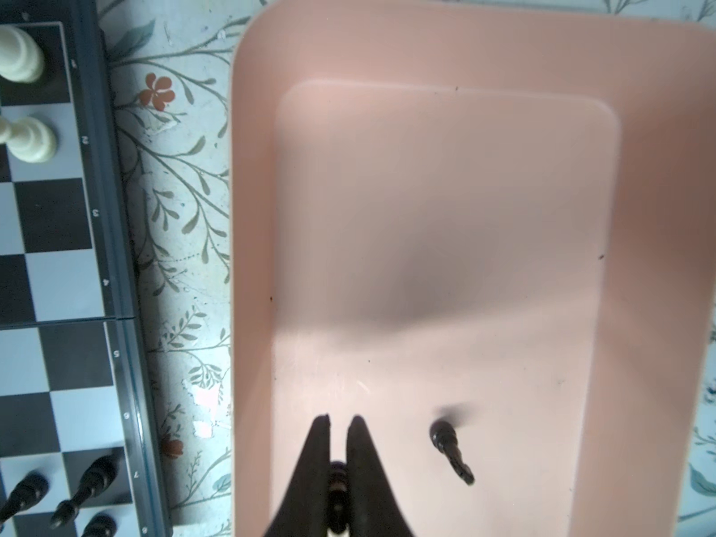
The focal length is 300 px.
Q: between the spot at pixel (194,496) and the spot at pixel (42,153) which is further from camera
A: the spot at pixel (194,496)
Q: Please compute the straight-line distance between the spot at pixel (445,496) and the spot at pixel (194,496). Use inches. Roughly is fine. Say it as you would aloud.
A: five inches
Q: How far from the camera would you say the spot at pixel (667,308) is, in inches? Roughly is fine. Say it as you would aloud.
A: five inches
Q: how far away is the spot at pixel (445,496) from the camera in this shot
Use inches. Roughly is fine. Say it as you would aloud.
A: seven inches
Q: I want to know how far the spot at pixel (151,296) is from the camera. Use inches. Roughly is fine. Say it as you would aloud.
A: six inches
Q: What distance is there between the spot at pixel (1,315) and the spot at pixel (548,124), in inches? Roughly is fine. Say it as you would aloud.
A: ten inches
